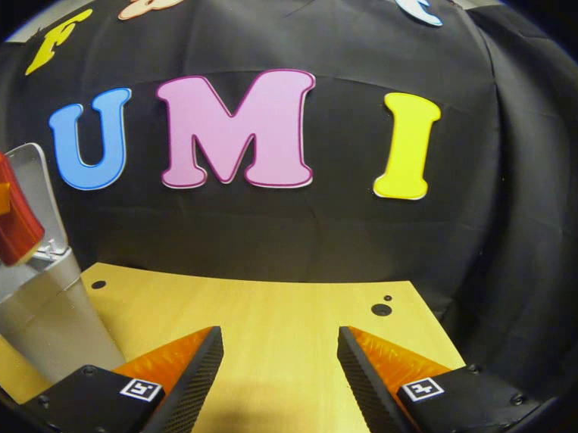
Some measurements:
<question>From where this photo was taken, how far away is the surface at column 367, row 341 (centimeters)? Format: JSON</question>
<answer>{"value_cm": 11.5}</answer>
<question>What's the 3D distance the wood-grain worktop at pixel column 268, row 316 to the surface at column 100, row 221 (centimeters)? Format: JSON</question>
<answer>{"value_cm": 60.2}</answer>
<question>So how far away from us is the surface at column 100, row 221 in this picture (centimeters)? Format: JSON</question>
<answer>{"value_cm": 58.9}</answer>
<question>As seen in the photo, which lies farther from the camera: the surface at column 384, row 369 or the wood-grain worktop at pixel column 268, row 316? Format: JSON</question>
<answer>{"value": "wood-grain worktop at pixel column 268, row 316"}</answer>
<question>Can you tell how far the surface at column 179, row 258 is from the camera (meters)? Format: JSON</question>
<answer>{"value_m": 0.653}</answer>
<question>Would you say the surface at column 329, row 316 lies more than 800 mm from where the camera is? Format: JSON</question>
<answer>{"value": false}</answer>
